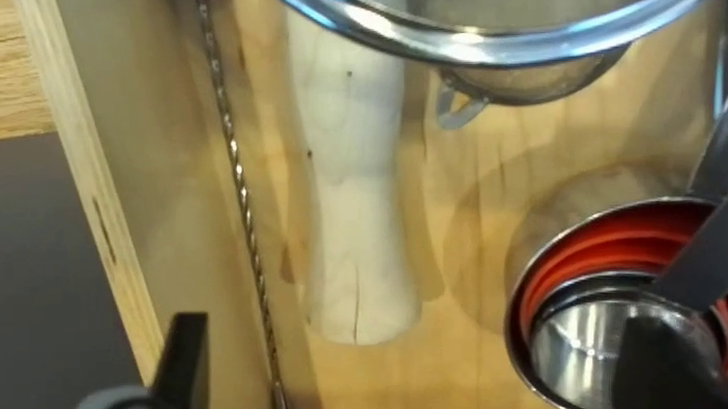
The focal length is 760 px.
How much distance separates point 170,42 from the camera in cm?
26.7

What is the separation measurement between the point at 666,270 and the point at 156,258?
154 millimetres

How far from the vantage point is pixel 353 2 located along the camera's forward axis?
17.9 centimetres

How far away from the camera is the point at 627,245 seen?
253mm

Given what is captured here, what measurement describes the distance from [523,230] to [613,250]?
3.9 cm

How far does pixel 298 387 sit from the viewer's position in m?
0.348

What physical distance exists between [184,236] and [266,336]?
3.57 inches

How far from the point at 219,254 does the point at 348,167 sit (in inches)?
2.80

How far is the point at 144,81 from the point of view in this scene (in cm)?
24.2

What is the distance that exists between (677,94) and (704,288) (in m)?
0.073

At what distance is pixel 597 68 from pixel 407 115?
0.212ft

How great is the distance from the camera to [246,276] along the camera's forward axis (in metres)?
0.323

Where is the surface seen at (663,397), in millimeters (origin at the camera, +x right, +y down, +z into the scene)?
(55, 36, 147)

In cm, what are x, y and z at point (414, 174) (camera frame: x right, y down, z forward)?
(1.9, -1.1, 29.6)

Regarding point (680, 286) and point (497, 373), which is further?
point (497, 373)

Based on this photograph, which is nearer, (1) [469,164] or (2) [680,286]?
(2) [680,286]

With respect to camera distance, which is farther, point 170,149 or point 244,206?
point 244,206

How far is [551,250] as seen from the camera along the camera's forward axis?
257 mm

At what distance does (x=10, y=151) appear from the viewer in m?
0.956

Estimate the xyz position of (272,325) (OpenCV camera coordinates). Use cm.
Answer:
(-4.1, 5.4, 33.5)

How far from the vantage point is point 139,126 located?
23.5 centimetres
